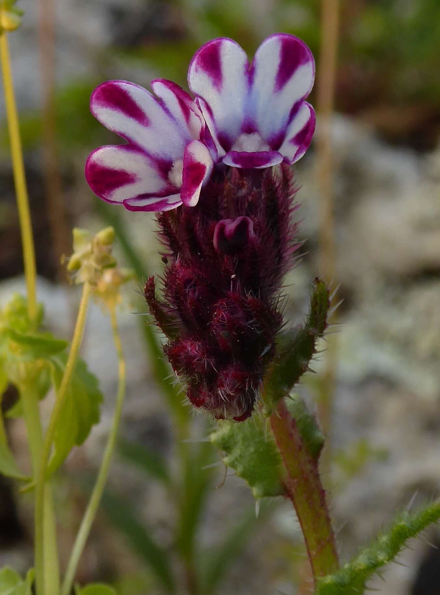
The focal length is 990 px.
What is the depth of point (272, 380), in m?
0.08
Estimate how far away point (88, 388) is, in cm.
9.4
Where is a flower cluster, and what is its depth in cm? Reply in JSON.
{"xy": [213, 203], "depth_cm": 7.6}
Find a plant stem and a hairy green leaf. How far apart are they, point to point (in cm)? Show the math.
Plant stem: pixel (306, 494), depth: about 8.2 cm
Hairy green leaf: pixel (296, 349), depth: about 7.7 cm
Difference in the image plane: about 1.2 cm
Depth difference = 8.2 - 7.7 = 0.5 cm
Total distance = sqrt(difference in the image plane^2 + depth difference^2) = sqrt(1.2^2 + 0.5^2) = 1.3 cm
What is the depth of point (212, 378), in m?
0.08
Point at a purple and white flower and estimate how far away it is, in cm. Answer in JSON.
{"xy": [256, 100], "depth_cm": 7.6}
